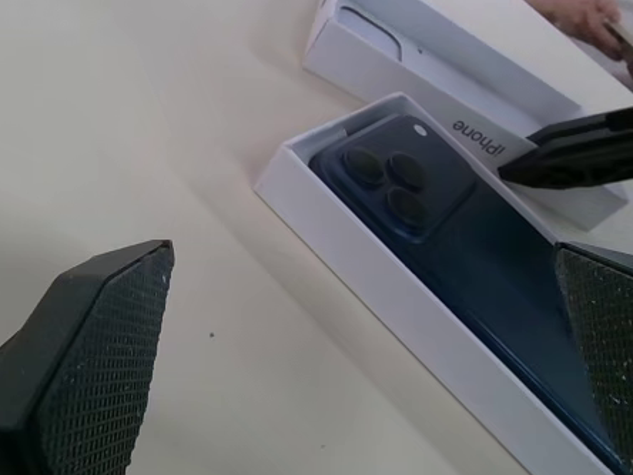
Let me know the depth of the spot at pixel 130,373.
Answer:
83 mm
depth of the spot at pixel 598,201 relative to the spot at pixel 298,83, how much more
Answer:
44 mm
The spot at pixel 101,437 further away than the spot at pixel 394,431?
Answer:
Nope
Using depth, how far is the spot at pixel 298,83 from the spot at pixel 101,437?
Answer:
199 mm
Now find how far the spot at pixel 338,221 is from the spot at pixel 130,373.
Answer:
95 mm
